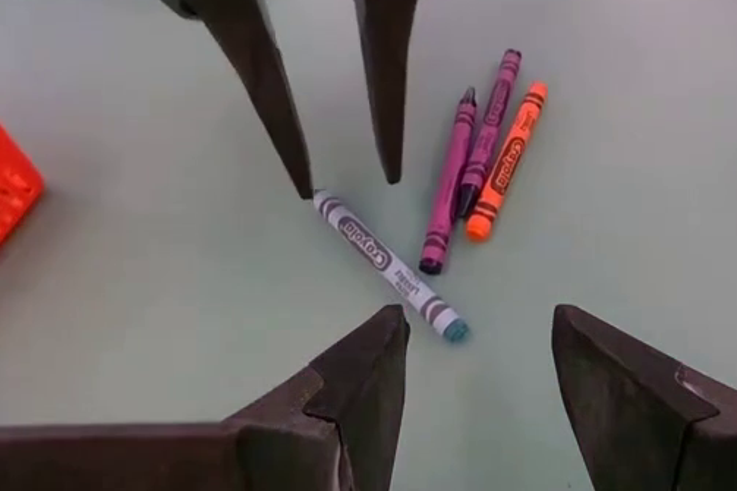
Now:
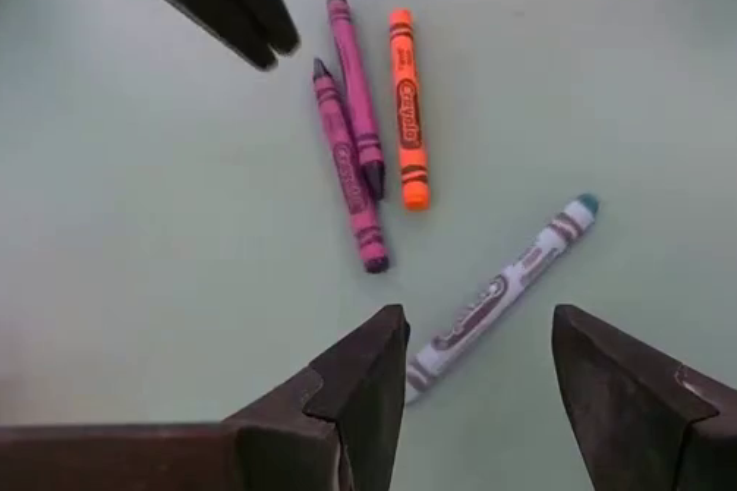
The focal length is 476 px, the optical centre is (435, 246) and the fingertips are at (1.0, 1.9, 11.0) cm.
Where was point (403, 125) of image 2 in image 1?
[501, 171]
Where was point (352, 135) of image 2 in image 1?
[467, 158]
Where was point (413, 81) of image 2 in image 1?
[524, 142]
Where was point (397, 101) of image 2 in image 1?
[505, 152]
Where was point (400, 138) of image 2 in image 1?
[492, 180]
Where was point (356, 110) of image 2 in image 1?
[482, 140]
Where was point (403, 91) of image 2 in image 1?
[514, 146]
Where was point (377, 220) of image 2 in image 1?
[449, 232]
